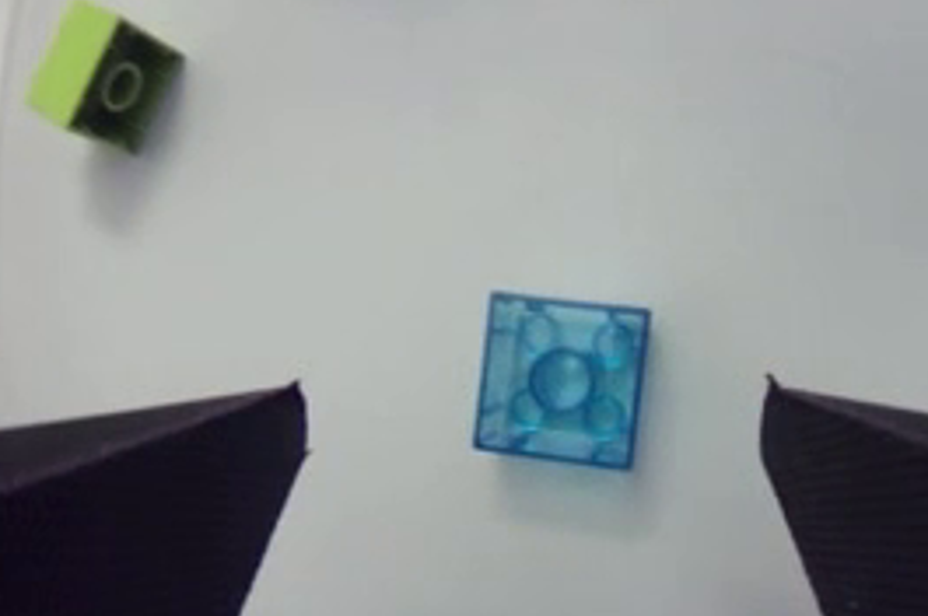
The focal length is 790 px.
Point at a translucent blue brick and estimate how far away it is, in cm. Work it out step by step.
Position in the image: (569, 348)
Opposite edges: (552, 457), (571, 301)
Size in the image = √((571 − 552)² + (457 − 301)²) = 157 px
Physical size ≈ 3.3 cm
Distance = focal length × physical size ÷ size in the image = 790 × 3.3 ÷ 157 = 16.6 cm
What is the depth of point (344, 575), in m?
0.172
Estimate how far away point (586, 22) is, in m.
0.184
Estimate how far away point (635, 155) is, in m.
0.177
